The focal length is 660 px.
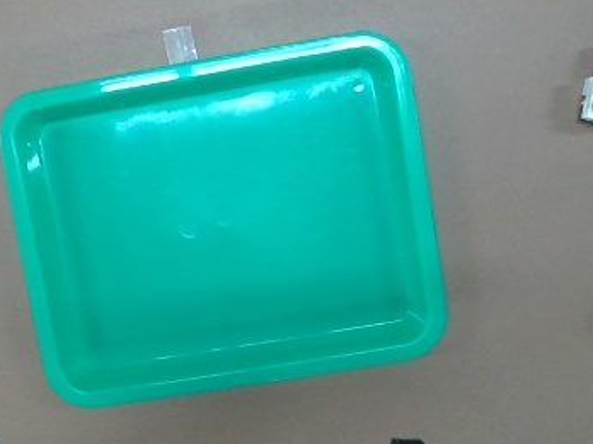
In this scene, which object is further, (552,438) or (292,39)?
(552,438)

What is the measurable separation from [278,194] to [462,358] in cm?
21.1

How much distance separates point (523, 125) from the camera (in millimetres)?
554

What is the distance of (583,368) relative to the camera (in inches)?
23.12

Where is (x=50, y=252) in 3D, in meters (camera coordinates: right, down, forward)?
(-0.204, 0.025, 0.531)

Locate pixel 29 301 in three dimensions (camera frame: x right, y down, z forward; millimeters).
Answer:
(-215, 64, 516)

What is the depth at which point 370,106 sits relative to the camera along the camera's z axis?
1.785 feet

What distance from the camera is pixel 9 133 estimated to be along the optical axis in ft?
1.651

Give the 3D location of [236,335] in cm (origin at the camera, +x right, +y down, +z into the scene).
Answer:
(-5.3, 9.8, 57.0)

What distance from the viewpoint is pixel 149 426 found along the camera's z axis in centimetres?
58.0

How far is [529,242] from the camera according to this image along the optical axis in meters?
0.569

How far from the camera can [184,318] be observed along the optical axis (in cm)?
56.4

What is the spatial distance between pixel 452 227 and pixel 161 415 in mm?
301

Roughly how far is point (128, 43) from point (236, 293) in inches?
8.97

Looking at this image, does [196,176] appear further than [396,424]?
No

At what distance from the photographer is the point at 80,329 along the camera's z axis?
55.5 centimetres

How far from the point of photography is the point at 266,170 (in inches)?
21.61

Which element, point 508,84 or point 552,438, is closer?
point 508,84

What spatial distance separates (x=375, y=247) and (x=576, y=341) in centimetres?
19.0

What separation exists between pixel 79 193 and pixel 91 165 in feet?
0.083

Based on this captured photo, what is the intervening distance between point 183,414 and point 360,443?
6.20 inches
